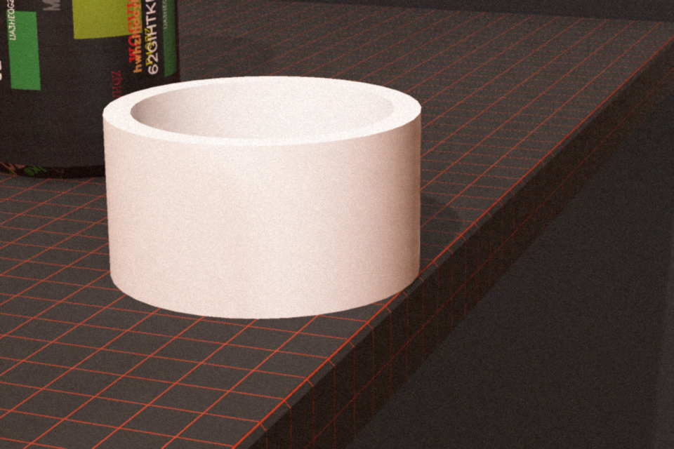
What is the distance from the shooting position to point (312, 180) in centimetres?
43.2

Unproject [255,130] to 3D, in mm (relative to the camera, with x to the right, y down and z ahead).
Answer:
(-25, -29, 511)

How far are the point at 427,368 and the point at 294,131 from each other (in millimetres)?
512

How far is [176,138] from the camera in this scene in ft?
1.427

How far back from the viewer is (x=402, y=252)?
18.09 inches

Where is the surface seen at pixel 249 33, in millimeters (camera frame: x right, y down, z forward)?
(-46, -102, 867)

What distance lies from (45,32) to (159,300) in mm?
151

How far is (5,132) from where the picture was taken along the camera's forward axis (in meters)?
0.576

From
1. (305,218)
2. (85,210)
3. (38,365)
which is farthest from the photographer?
(85,210)

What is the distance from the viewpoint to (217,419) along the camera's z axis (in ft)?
1.233

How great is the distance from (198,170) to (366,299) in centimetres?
6.0

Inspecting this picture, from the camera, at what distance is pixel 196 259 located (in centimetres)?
43.9

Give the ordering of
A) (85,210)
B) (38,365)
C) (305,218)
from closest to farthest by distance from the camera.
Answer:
(38,365), (305,218), (85,210)

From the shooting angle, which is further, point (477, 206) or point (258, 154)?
point (477, 206)

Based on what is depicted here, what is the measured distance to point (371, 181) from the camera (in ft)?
1.450

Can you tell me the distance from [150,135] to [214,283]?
4.3 centimetres

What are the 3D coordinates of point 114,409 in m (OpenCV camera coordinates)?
(-0.052, 0.043, 0.382)

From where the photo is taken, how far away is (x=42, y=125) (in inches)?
22.45

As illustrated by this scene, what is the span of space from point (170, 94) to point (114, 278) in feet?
0.205

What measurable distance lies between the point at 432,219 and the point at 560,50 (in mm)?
309

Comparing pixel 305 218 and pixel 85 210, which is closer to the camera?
pixel 305 218

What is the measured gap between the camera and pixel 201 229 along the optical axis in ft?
1.430
